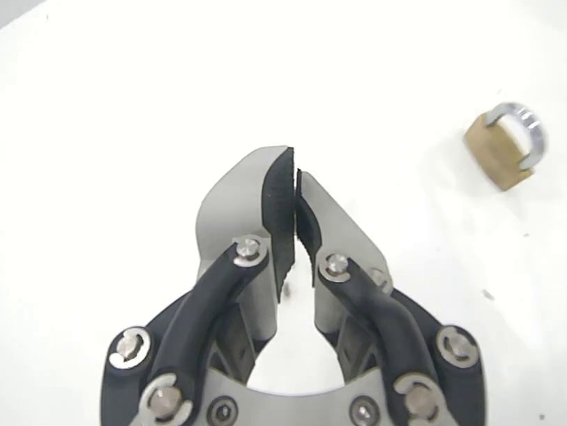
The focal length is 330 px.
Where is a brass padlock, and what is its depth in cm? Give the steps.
Pixel: (500, 151)
Edges: (488, 111), (530, 174)
Span in the image = sqrt((530 - 488)^2 + (174 - 111)^2) = 76 px
True span: about 4.4 cm
Distance from the camera = focal length * true span / span in the image = 330 * 4.4 / 76 = 19.1 cm
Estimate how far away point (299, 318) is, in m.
0.209
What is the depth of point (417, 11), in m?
0.263
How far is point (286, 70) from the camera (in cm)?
26.8
